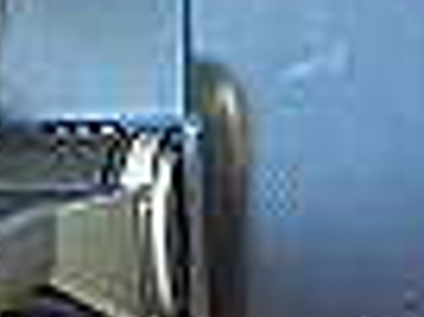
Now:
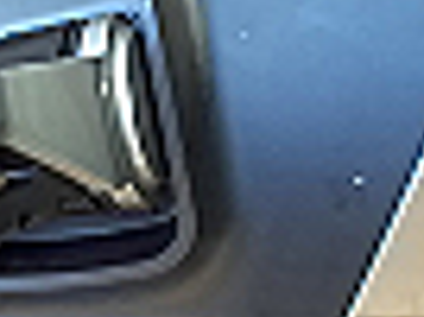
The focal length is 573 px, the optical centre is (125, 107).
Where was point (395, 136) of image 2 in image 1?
[421, 299]
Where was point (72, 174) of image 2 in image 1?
[102, 307]
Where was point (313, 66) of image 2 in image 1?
[346, 218]
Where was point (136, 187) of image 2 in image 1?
out of view
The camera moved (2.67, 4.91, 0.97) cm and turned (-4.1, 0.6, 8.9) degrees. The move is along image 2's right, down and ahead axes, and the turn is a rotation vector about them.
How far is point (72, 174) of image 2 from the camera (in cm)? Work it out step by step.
Match in image 1: (102, 307)
Lens distortion: small
Without the rotation = (102, 307) rotated by (4.1, -0.6, -8.9) degrees = (124, 264)
Parallax in y = 264 - 174 = 90 px
Pixels from centre = 264 - 107 = 157 px
Depth = (focal length * move down - pixels from centre * move ahead) / parallax = (573 * 4.91 - 157 * 0.97) / 90 = (2813.43 - 152.29) / 90 = 2661.14 / 90 = 29.6 cm
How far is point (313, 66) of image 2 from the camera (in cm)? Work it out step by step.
Match in image 1: (346, 218)
Lens distortion: small
Without the rotation = (346, 218) rotated by (4.1, -0.6, -8.9) degrees = (348, 141)
Parallax in y = 141 - 66 = 75 px
Pixels from centre = 141 - 107 = 34 px
Depth = (focal length * move down - pixels from centre * move ahead) / parallax = (573 * 4.91 - 34 * 0.97) / 75 = (2813.43 - 32.98) / 75 = 2780.45 / 75 = 37.1 cm
